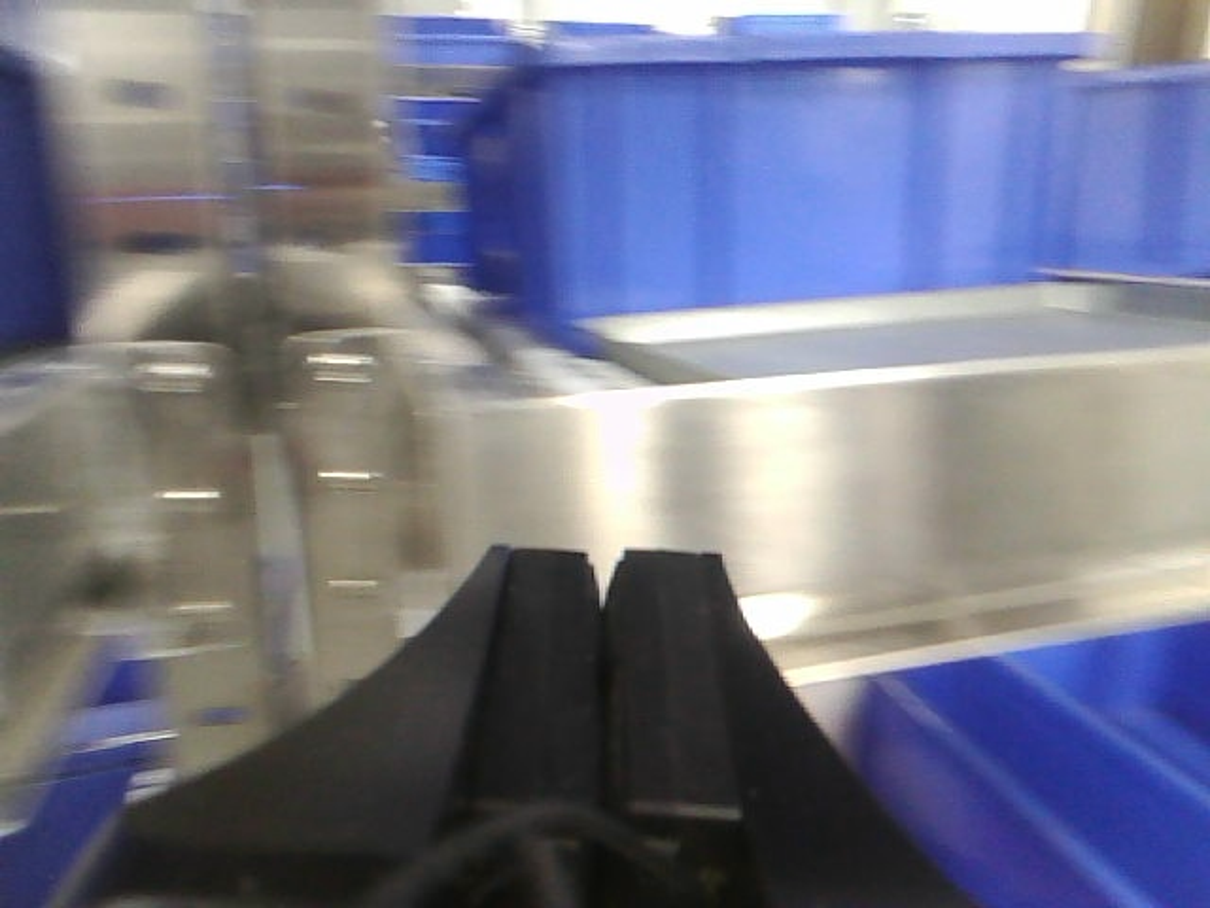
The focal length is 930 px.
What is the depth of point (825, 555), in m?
0.31
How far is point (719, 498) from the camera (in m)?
0.29
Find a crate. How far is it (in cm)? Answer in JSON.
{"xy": [653, 174], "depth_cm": 52.6}
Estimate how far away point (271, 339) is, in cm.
36.3
